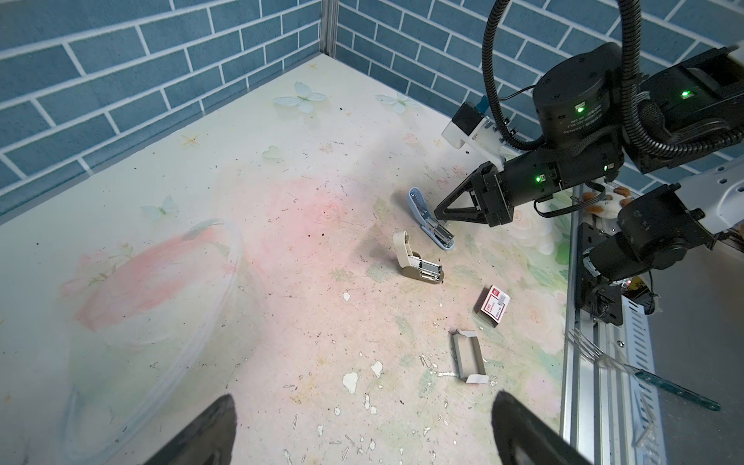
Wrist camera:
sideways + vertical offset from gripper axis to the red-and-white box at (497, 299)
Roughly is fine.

20 centimeters right; 14 centimeters down

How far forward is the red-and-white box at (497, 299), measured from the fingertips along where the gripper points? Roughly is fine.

~25 centimeters

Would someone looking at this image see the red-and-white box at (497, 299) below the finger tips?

no

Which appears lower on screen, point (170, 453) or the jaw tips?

point (170, 453)

